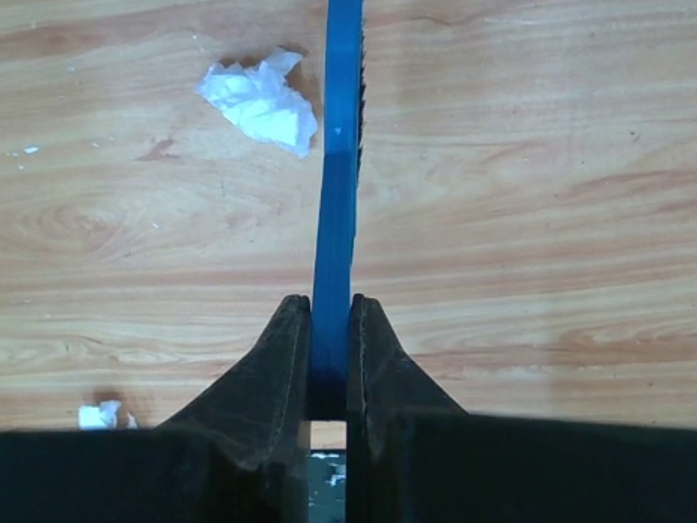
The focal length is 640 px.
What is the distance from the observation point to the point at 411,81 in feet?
0.99

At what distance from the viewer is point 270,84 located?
0.942 ft

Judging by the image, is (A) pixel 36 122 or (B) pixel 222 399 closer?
(B) pixel 222 399

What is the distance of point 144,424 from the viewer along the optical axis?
16.54 inches

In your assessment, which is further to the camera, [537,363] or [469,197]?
[537,363]

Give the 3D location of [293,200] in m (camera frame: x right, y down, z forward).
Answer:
(-0.030, -0.032, 0.337)

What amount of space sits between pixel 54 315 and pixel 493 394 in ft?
0.88

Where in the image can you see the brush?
(342,134)

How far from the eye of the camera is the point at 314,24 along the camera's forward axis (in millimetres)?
296

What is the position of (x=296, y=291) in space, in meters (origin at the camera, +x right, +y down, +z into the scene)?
(-0.030, 0.017, 0.362)

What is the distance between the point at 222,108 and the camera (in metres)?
0.29

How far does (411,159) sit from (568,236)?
8.9 cm

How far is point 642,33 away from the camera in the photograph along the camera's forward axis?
0.28 m

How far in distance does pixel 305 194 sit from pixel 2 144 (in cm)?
17.0

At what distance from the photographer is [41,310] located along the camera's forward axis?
0.39 m

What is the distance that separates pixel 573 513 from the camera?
1.27 inches

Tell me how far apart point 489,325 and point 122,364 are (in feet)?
0.74

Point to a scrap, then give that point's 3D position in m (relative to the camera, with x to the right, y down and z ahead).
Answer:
[260, 104], at (-0.041, -0.072, 0.289)

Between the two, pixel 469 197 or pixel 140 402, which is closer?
pixel 469 197
